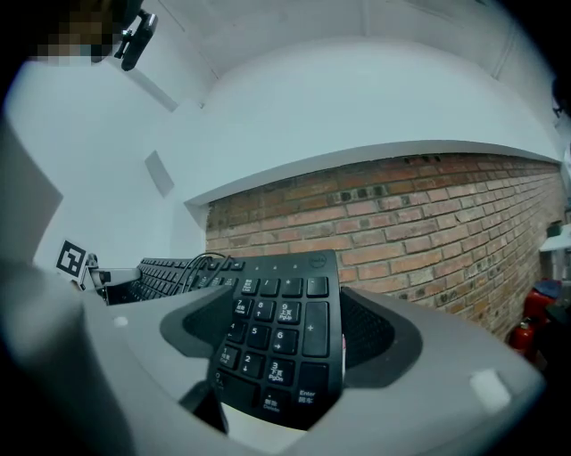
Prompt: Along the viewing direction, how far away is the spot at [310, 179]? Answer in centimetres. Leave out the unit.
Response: 55.7

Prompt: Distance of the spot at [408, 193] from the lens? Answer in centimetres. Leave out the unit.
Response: 41.6

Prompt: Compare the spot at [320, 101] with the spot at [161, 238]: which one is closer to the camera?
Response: spot at [320, 101]

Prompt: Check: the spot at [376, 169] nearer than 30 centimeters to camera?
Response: Nope.

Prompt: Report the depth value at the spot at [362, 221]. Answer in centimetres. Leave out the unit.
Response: 45.9

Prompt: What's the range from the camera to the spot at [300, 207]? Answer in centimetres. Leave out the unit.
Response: 54.7

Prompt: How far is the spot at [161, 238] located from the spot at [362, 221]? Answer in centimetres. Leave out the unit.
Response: 89.2

